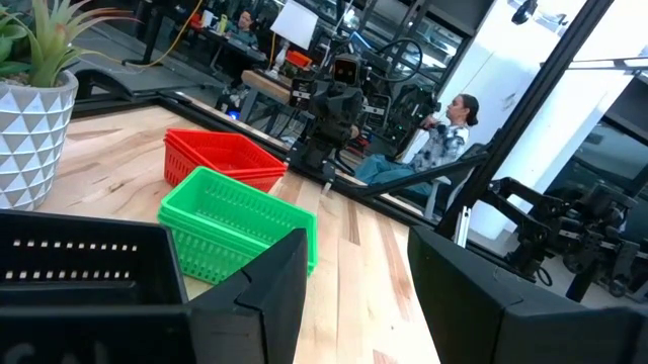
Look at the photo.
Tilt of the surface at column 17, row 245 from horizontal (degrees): 79 deg
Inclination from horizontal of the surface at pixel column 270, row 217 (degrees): 83 deg
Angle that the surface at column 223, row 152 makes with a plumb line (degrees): 13 deg
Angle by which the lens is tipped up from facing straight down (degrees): 72 deg
